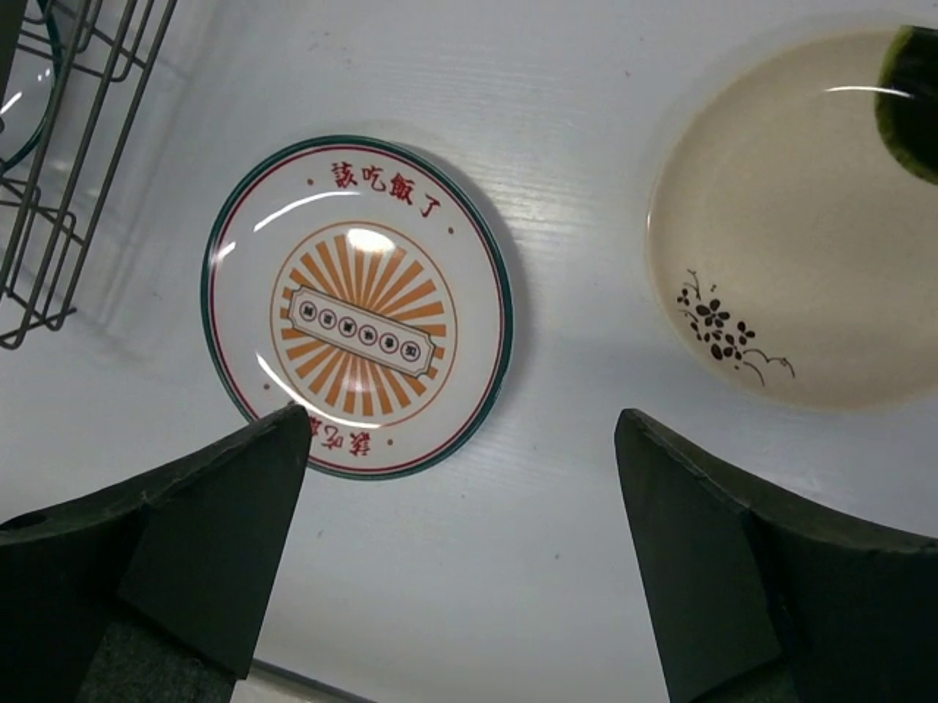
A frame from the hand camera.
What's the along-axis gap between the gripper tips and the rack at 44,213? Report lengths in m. About 0.19 m, forward only.
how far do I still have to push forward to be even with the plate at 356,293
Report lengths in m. Approximately 0.13 m.
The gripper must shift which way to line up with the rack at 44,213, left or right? My answer: left.
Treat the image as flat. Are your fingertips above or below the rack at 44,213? In the image, the fingertips are below the rack at 44,213.
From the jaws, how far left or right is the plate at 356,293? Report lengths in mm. 61 mm left, roughly.
